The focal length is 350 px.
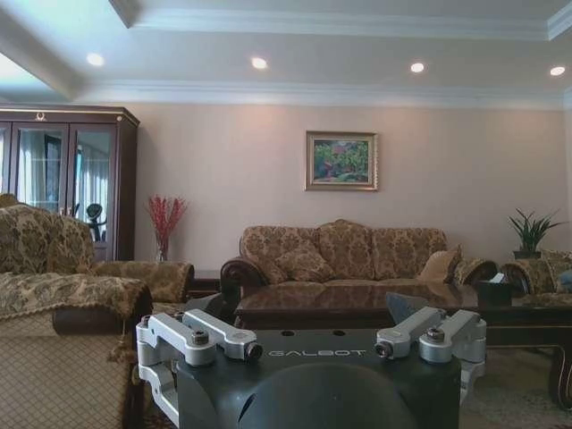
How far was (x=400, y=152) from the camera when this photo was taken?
12.541 feet

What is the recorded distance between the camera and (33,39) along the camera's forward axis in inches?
115.59

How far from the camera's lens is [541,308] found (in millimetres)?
1661

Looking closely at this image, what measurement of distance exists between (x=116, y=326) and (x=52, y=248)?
2.638ft

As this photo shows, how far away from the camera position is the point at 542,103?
393.8cm

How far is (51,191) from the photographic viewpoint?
3.26 meters

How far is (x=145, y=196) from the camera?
11.995 feet

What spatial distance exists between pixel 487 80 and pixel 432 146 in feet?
2.81

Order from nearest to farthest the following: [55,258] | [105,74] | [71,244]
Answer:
1. [55,258]
2. [71,244]
3. [105,74]

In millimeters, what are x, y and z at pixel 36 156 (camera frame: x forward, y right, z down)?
(3265, -2346, -586)

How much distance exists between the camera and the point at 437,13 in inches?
109.44

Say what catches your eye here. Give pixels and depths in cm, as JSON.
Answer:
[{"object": "table", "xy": [357, 313], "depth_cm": 161.2}]

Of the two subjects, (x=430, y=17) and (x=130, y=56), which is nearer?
(x=430, y=17)

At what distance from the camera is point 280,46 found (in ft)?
9.99

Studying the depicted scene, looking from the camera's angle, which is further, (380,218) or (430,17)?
(380,218)

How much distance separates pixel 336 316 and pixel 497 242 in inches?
118.68

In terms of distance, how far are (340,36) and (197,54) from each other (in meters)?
1.29

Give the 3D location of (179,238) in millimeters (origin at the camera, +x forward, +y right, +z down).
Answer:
(3647, -1117, 195)
